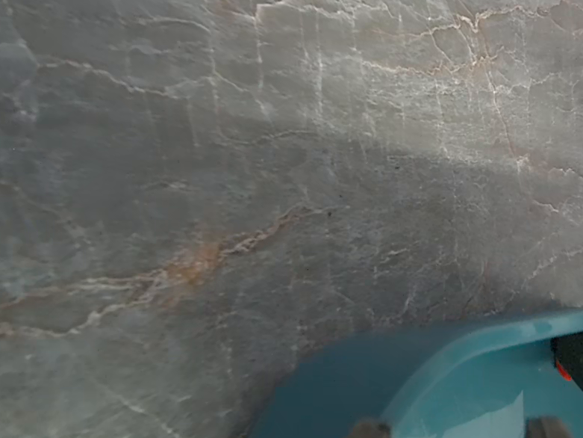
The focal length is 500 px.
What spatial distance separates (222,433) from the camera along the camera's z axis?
163mm

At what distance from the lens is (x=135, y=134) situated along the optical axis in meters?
0.151

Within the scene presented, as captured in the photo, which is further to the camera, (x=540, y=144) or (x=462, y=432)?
(x=540, y=144)

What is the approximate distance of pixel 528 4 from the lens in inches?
9.09

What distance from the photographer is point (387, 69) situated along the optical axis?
189mm

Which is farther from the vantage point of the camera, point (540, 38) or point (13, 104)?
point (540, 38)

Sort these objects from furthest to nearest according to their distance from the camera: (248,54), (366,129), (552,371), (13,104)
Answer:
(552,371), (366,129), (248,54), (13,104)

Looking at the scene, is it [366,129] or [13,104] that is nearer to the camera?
[13,104]

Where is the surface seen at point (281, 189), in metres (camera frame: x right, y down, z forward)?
(-0.002, -0.009, 0.170)

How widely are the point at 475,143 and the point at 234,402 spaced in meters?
0.133

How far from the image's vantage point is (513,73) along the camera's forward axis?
8.85 inches

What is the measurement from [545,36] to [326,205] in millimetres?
160

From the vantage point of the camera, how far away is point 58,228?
0.144m

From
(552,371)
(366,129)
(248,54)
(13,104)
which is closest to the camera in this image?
(13,104)

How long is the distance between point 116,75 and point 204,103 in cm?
2.3

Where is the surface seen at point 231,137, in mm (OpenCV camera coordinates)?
(-16, -23, 162)

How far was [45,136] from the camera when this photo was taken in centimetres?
14.2

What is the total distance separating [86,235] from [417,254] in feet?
0.358

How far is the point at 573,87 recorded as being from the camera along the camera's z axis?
0.823 ft

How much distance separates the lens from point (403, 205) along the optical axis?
0.633 feet

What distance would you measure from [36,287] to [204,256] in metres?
0.038

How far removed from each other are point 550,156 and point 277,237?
0.517 ft

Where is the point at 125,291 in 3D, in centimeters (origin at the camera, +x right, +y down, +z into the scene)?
(-3.9, 1.6, 15.1)
